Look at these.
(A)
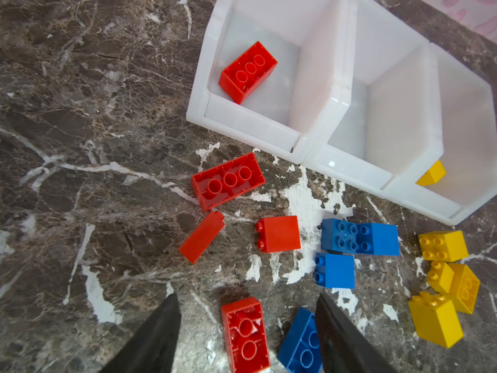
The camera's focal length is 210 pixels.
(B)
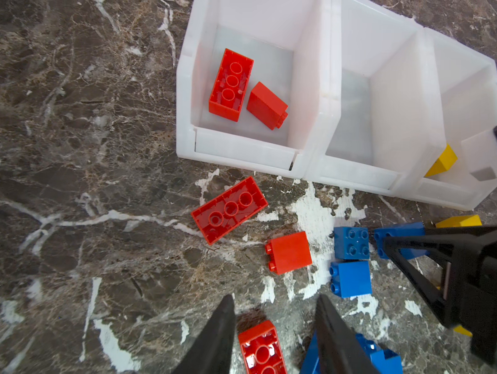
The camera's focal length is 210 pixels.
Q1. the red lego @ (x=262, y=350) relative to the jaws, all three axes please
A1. left: 0.9 centimeters, then down: 10.9 centimeters, then forward: 4.1 centimeters

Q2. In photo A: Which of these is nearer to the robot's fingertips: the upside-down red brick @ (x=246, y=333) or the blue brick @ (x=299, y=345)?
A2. the upside-down red brick

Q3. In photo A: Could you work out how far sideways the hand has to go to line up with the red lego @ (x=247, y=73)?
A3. right: 0.4 centimeters

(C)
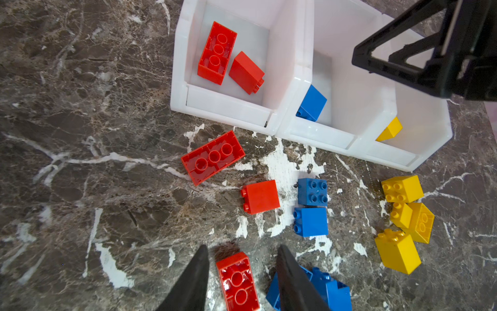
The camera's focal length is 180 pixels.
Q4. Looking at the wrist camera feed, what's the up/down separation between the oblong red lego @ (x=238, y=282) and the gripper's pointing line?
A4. down: 9.8 centimeters

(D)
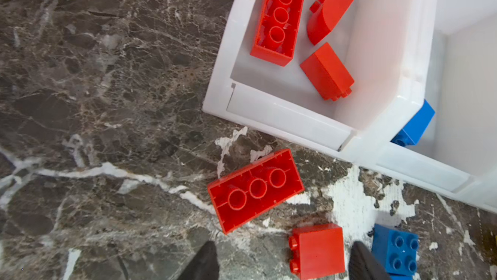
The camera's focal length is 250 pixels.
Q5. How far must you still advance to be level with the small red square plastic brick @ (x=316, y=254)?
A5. about 6.6 centimeters

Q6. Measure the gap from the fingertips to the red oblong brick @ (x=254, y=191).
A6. about 9.1 centimeters

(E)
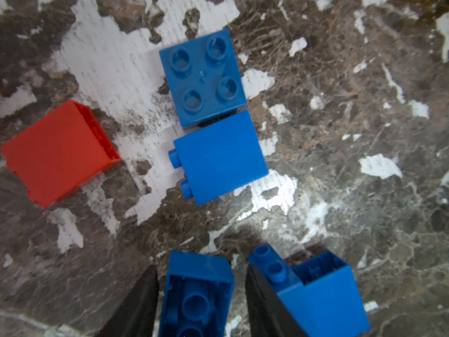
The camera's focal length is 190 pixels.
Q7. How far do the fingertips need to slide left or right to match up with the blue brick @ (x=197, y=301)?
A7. left: 0.1 centimeters

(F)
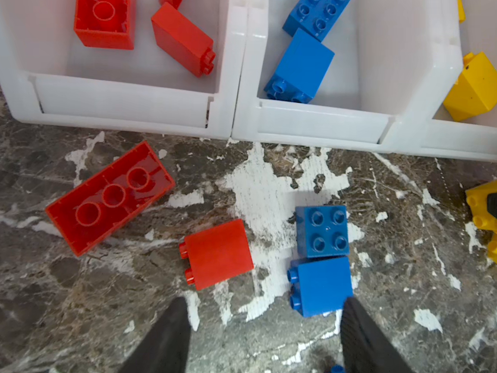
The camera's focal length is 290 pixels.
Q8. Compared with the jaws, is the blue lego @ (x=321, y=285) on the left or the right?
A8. right

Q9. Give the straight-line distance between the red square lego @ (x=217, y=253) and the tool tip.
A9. about 9.7 centimeters

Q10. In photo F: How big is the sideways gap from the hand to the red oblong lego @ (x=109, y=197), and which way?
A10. left: 9.0 centimeters

